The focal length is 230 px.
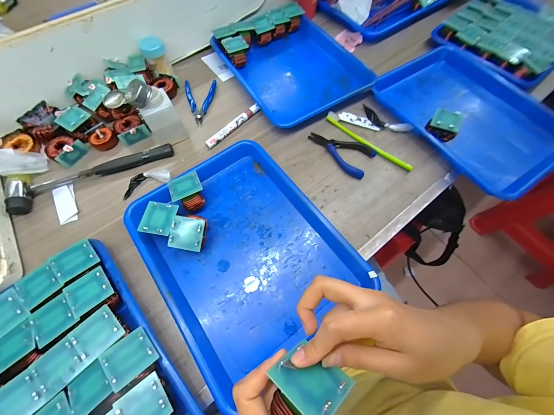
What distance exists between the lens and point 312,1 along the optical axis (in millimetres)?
605

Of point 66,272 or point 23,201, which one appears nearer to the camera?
point 66,272

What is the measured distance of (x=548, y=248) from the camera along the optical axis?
1.007m

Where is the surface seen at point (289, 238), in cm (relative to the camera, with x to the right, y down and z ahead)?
(2.0, 4.9, 36.7)

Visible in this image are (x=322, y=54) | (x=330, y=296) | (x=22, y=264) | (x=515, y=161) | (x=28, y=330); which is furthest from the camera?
(x=515, y=161)

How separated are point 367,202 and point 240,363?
0.307 metres

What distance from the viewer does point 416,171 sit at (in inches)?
17.03

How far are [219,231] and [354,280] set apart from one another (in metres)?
0.218

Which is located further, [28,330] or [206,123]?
[206,123]

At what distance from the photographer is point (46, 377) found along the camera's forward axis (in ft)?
0.843

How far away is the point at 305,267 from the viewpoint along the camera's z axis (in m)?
0.348

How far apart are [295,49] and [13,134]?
61.7cm

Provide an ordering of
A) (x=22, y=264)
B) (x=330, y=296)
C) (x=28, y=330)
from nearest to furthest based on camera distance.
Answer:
(x=330, y=296), (x=28, y=330), (x=22, y=264)

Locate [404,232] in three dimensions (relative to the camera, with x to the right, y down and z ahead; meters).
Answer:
(0.348, 0.069, 0.634)

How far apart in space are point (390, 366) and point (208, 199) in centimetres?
32.9

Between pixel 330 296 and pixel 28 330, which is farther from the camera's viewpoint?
pixel 28 330

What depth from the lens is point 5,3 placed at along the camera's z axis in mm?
653

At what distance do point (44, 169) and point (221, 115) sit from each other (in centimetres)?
33.9

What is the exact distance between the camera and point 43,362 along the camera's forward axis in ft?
0.860

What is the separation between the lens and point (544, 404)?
207 millimetres

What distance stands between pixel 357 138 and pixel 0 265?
0.604 metres

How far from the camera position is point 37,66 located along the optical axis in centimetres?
41.7

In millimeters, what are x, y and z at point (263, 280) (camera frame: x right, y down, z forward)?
(-20, 106, 341)
